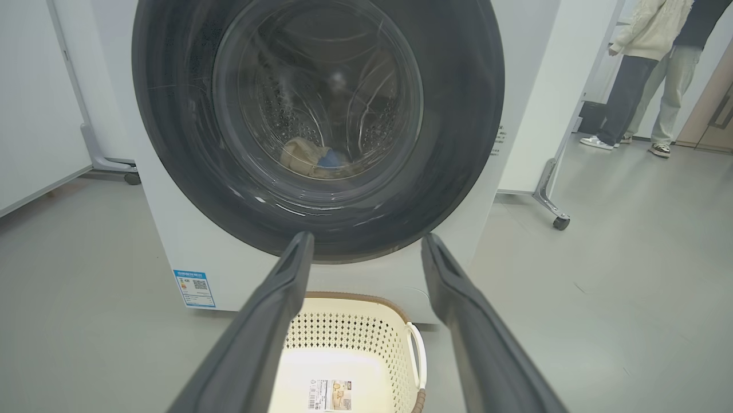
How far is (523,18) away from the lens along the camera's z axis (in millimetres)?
331

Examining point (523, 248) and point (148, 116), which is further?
point (523, 248)

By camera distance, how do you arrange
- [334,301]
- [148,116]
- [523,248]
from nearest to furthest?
[148,116] < [334,301] < [523,248]

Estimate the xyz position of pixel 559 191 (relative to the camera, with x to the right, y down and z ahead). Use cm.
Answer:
(97.9, -4.4, 139.4)

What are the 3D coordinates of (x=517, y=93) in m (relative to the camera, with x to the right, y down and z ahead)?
(0.206, -0.144, 0.374)

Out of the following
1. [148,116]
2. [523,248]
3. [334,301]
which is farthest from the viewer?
[523,248]

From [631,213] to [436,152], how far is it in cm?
143.4

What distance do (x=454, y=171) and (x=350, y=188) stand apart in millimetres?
176

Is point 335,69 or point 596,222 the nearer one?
point 335,69

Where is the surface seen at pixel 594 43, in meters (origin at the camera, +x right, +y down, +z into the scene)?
(0.796, -0.548, 0.934)

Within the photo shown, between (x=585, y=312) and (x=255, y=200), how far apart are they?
0.861 metres

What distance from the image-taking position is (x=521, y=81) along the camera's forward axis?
0.366m

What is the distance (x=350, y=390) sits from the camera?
500mm

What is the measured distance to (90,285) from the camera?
654 mm

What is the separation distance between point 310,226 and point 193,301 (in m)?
0.351

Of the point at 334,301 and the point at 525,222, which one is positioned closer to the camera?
the point at 334,301

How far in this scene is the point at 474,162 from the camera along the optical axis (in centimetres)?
37.4

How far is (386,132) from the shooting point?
0.451 meters

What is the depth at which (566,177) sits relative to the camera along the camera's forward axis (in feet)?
5.159

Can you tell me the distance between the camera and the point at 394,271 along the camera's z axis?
21.15 inches

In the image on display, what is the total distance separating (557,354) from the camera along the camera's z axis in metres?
0.608

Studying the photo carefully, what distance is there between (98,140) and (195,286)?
1090 millimetres

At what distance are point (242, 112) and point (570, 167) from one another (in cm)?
195.1
